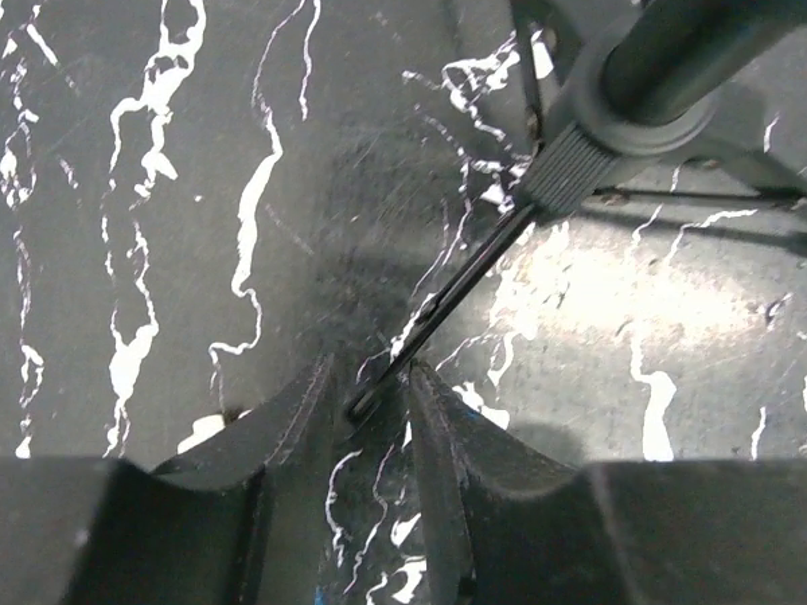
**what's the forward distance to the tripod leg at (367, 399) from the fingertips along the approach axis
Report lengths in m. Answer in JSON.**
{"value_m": 0.007}

